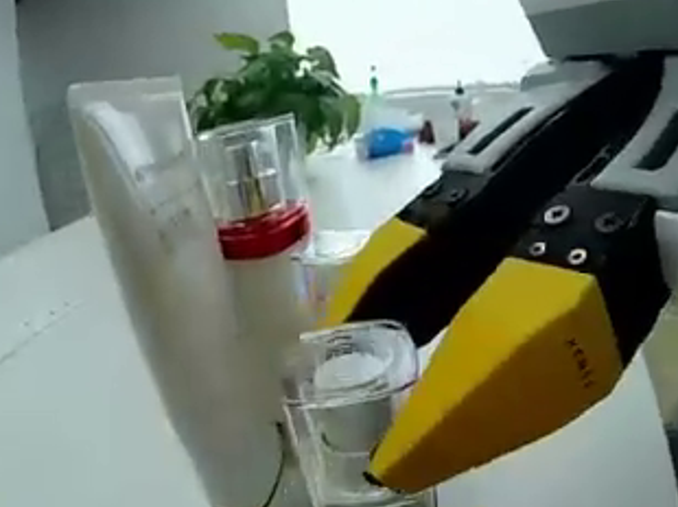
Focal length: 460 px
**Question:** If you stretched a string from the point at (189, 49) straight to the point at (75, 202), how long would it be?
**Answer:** 1.57 metres

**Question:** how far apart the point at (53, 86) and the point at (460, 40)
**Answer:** 3.01 metres

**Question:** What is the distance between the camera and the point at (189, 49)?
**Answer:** 2.58 metres

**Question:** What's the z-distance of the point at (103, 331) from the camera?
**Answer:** 0.42 metres

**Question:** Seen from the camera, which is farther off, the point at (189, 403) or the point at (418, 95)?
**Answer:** the point at (418, 95)

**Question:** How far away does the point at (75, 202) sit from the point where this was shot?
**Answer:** 3.26 metres

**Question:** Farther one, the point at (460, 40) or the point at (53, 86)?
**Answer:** the point at (53, 86)

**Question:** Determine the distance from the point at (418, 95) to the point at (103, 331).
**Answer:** 2.17 metres

